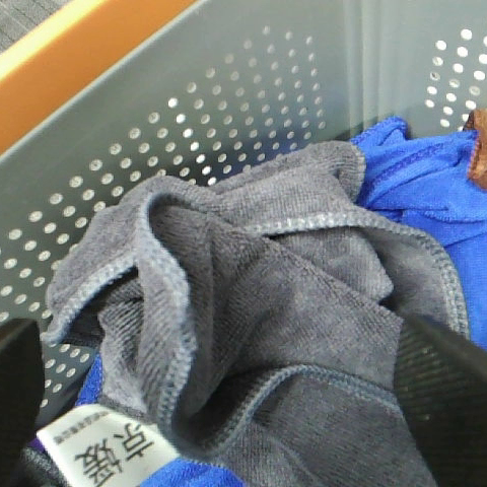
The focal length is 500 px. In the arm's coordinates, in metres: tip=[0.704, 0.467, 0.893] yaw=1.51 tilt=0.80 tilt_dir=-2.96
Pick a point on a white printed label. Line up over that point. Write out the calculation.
White printed label: pixel (105, 458)
Where the gripper would land: (247, 372)
Offset right in the picture ≈ -0.032 m
Offset up in the picture ≈ -0.023 m
Picture right, in the arm's axes = (cos(yaw), sin(yaw)) = (cos(1.51), sin(1.51)) = (0.061, 0.998)
Picture up, in the arm's axes = (-sin(yaw), cos(yaw)) = (-0.998, 0.061)
Move = offset right × picture right + offset up × picture up = -0.032 × (0.061, 0.998) + (-0.023) × (-0.998, 0.061) = (0.021, -0.033) m
Goal = tip + move = (0.704, 0.467) + (0.021, -0.033) = (0.725, 0.434) m
Length of the move = √(0.021² + (-0.033)²) = 0.039 m
Lined up before the move (within 0.02 m)? 0.039 ≥ 0.02, so no
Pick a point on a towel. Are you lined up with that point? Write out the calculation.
Towel: pixel (262, 305)
Where the gripper would land: (247, 372)
Offset right in the picture ≈ 0.006 m
Offset up in the picture ≈ 0.020 m
Picture right, in the arm's axes = (cos(yaw), sin(yaw)) = (cos(1.51), sin(1.51)) = (0.061, 0.998)
Picture up, in the arm's axes = (-sin(yaw), cos(yaw)) = (-0.998, 0.061)
Move = offset right × picture right + offset up × picture up = 0.006 × (0.061, 0.998) + 0.020 × (-0.998, 0.061) = (-0.020, 0.007) m
Goal = tip + move = (0.704, 0.467) + (-0.020, 0.007) = (0.684, 0.474) m
Length of the move = √((-0.020)² + 0.007²) = 0.021 m
Lined up (within 0.02 m)? 0.021 ≥ 0.02, so no
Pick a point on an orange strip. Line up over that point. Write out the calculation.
Orange strip: pixel (29, 91)
Where the gripper would land: (247, 372)
Offset right in the picture ≈ -0.063 m
Offset up in the picture ≈ 0.085 m
Picture right, in the arm's axes = (cos(yaw), sin(yaw)) = (cos(1.51), sin(1.51)) = (0.061, 0.998)
Picture up, in the arm's axes = (-sin(yaw), cos(yaw)) = (-0.998, 0.061)
Move = offset right × picture right + offset up × picture up = -0.063 × (0.061, 0.998) + 0.085 × (-0.998, 0.061) = (-0.089, -0.058) m
Goal = tip + move = (0.704, 0.467) + (-0.089, -0.058) = (0.615, 0.409) m
Length of the move = √((-0.089)² + (-0.058)²) = 0.106 m
Lined up before the move (within 0.02 m)? 0.106 ≥ 0.02, so no
